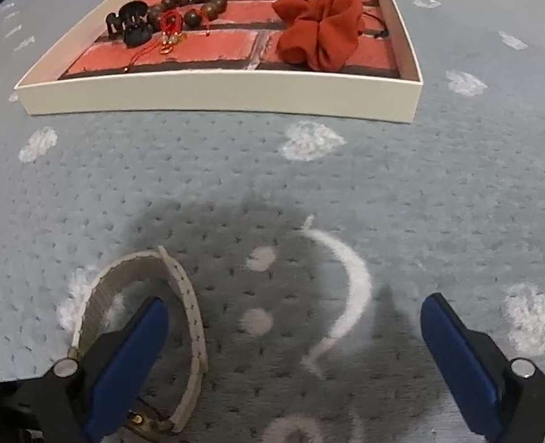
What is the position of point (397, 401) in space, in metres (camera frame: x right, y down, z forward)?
(0.050, 0.076, 0.122)

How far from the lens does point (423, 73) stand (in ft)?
0.809

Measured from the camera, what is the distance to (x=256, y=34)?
29.0 centimetres

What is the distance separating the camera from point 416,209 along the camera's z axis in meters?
0.173

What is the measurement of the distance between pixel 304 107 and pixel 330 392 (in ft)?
0.555

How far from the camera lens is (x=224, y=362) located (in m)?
0.137

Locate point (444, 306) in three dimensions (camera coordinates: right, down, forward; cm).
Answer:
(5.6, 2.9, 10.2)

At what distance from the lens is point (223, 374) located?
0.134 meters

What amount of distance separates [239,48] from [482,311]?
0.273 m

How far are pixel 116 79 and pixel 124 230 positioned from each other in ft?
0.374

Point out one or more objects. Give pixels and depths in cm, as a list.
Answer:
- tray [214, 99]: 22.0 cm
- beige watch [196, 336]: 12.6 cm

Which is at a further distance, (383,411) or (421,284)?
(421,284)

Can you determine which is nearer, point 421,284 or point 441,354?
point 441,354

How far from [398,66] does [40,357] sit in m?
0.314

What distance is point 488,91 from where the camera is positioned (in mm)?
233

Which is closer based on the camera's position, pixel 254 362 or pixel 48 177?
pixel 254 362

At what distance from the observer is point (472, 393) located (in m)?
0.071

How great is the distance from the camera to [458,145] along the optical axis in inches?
7.82
